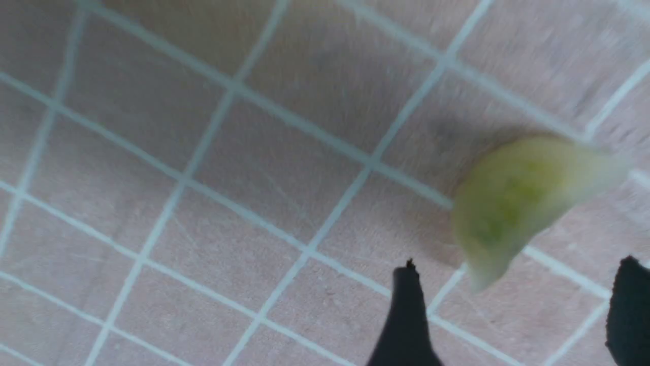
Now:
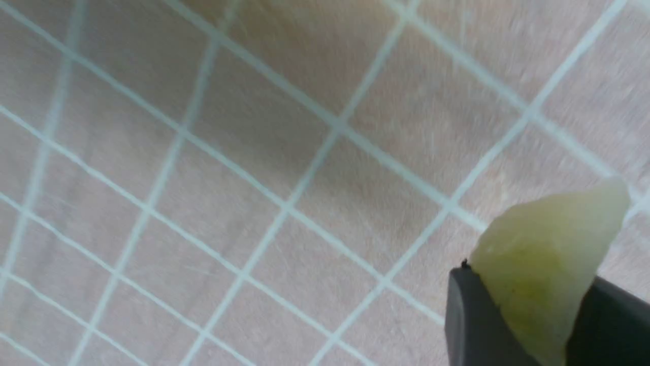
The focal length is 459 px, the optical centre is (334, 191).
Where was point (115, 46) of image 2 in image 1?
out of view
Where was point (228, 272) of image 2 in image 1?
[123, 257]
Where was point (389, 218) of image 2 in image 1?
[304, 183]
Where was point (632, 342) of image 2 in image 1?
on the gripper
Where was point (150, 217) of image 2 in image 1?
[24, 203]
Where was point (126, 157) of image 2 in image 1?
out of view
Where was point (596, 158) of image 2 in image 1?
[522, 103]
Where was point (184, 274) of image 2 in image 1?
[73, 264]
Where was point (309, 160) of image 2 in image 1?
[203, 122]
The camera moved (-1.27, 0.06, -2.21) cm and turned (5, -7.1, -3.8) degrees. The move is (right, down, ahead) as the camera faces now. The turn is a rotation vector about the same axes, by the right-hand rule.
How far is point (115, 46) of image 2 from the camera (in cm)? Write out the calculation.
Match in image 1: out of view, so can't triangulate
Estimated depth ≈ 17.4 cm
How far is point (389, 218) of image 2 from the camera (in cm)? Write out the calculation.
Match in image 1: (304, 183)
Lens distortion: small
Without the rotation = (304, 183) rotated by (-5, 7.1, 3.8) degrees = (360, 223)
Disparity in x = 360 - 389 = -29 px
Pixels from centre = 360 - 334 = 26 px
Depth = (focal length × move right - pixels from centre × move ahead) / disparity = (459 × (-1.27) - 26 × (-2.21)) / (-29) = (-582.93 - (-57.46)) / (-29) = -525.47 / (-29) = 18.1 cm
